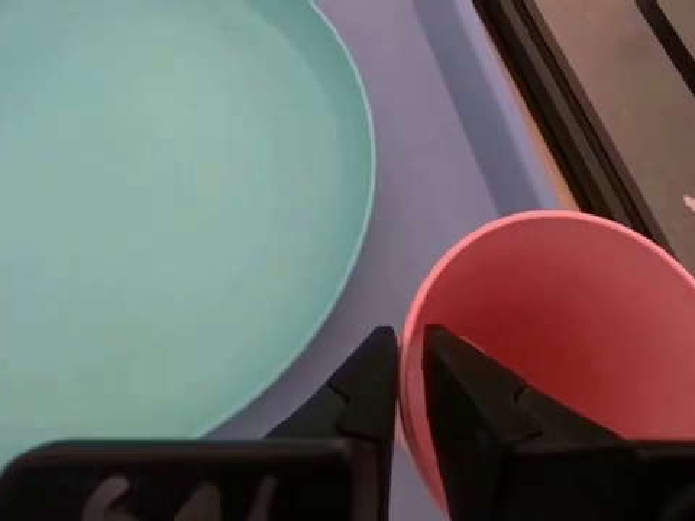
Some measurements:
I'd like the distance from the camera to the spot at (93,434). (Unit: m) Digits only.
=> 0.173
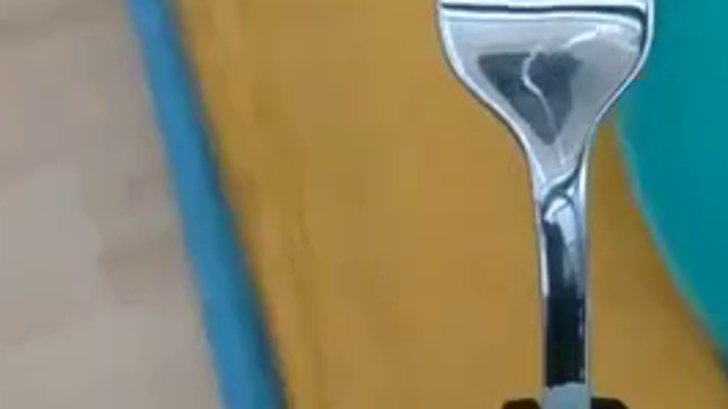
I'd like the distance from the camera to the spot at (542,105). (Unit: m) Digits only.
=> 0.099
